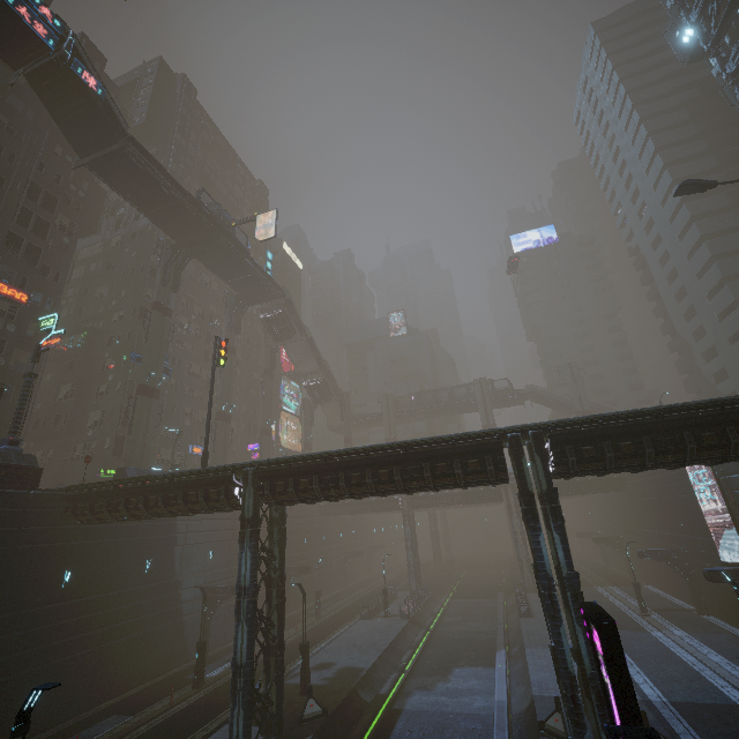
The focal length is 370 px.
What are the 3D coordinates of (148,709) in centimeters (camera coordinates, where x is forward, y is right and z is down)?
(2106, -1260, 1938)

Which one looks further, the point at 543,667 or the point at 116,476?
the point at 116,476

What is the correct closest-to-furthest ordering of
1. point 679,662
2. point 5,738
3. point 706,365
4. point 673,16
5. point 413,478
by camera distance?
point 413,478 → point 5,738 → point 679,662 → point 673,16 → point 706,365

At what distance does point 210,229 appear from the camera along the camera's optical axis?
127 feet

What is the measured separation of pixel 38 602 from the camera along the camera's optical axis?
20.3 metres

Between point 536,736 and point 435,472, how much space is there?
12.6 metres

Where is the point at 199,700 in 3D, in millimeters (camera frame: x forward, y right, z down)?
(21734, -10018, 19459)

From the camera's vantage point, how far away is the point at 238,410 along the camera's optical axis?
57.9 meters

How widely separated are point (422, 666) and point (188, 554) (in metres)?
20.1

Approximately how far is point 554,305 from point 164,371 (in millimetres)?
73774

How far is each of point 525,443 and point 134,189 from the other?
126 feet

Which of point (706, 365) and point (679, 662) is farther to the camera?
point (706, 365)

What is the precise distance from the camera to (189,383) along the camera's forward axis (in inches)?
1941

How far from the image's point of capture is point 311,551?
49094mm

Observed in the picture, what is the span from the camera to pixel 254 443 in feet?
190

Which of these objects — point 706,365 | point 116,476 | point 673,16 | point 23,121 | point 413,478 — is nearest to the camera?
point 413,478

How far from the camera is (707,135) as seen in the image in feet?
162

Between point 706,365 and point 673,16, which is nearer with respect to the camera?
point 673,16

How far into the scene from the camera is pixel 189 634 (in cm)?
2914

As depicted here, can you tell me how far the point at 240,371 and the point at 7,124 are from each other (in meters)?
37.0

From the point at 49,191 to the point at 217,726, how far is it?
1750 inches

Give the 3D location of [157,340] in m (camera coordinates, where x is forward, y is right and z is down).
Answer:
(36.66, -21.02, -2.92)

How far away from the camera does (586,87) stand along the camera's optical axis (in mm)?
67312
